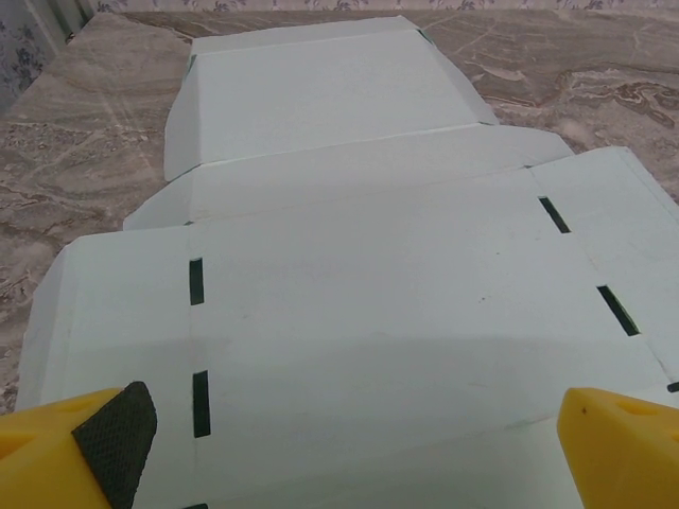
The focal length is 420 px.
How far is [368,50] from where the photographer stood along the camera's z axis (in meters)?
0.259

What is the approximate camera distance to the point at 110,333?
141mm

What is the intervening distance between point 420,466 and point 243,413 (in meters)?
0.055

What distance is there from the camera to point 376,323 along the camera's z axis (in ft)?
0.473

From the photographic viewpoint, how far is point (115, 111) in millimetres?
274

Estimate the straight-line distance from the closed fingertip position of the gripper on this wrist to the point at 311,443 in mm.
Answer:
37

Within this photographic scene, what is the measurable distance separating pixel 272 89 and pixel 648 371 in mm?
218

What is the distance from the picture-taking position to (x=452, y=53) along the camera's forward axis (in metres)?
0.308

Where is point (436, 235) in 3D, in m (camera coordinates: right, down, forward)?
(0.037, -0.008, 0.168)

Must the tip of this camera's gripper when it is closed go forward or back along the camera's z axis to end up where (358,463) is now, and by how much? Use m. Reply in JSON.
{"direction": "forward", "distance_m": 0.027}

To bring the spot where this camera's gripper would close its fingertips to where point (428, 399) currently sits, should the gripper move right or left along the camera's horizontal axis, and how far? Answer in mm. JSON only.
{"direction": "right", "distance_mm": 25}

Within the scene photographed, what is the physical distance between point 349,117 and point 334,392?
14.6 centimetres

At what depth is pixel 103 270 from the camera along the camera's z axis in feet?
0.517

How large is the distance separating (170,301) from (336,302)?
0.060m

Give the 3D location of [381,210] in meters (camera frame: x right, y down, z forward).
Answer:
(0.016, -0.019, 0.177)

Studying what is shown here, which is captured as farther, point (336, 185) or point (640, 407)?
point (336, 185)

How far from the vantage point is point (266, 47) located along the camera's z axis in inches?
10.46

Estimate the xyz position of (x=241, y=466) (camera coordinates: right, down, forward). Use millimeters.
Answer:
(-30, 60, 119)

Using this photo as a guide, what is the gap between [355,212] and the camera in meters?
0.177

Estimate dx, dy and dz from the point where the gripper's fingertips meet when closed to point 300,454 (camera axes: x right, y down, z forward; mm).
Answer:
(-14, 23, 28)

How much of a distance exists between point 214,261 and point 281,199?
4.1 centimetres

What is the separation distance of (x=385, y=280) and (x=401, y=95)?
0.123 m

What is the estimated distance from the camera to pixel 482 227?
0.556 ft

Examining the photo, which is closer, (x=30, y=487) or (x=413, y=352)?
(x=30, y=487)

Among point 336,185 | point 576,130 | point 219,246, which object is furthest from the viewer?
point 576,130

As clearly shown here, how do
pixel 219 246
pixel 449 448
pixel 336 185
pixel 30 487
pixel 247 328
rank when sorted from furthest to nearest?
pixel 336 185 → pixel 219 246 → pixel 247 328 → pixel 449 448 → pixel 30 487

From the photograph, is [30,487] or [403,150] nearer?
[30,487]
